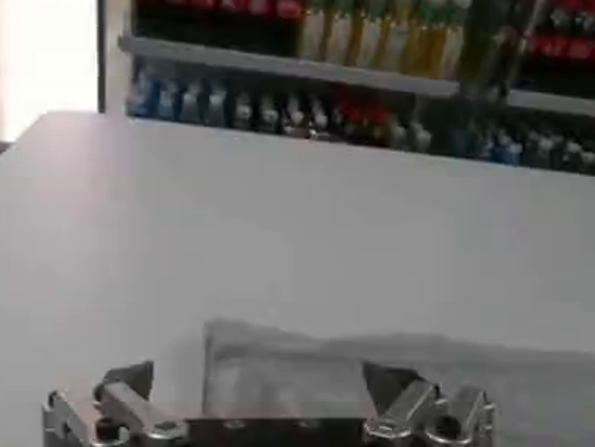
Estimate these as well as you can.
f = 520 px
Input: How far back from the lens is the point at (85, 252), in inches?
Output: Around 15 in
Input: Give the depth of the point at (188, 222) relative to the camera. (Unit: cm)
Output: Around 44 cm
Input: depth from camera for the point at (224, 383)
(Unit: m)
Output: Around 0.29 m
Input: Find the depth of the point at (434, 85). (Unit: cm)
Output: Around 140 cm
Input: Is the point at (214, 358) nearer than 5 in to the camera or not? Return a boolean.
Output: False
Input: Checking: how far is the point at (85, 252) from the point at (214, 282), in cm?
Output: Around 10 cm
